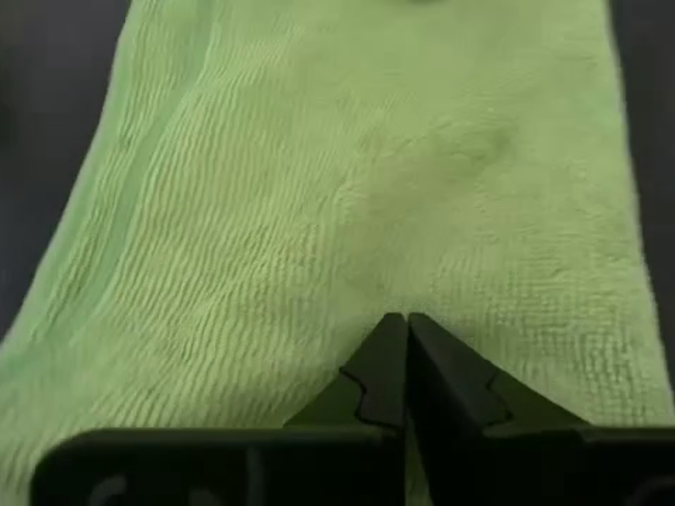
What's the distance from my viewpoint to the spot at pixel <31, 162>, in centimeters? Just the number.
16.6
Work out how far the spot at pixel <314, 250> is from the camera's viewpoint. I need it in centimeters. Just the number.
12.3
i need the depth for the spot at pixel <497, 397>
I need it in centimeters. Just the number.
6.5
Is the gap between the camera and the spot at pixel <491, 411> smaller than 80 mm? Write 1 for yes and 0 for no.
1
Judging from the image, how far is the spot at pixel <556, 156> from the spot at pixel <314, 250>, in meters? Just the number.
0.075
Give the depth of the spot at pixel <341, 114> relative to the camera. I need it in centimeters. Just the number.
14.1
